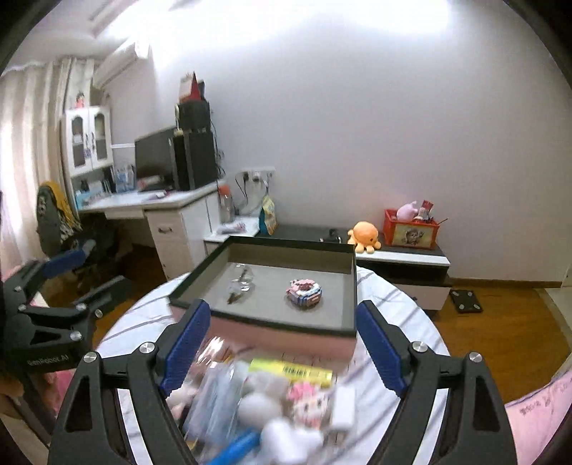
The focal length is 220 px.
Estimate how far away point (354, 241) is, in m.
1.172
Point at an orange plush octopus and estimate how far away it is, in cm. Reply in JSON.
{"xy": [364, 233], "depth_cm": 111.9}
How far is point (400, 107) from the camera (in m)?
0.999
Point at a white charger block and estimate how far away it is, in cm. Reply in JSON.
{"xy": [342, 419], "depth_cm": 15.6}
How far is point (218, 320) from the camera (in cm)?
27.9
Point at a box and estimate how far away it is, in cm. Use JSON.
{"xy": [308, 336], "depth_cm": 25.0}
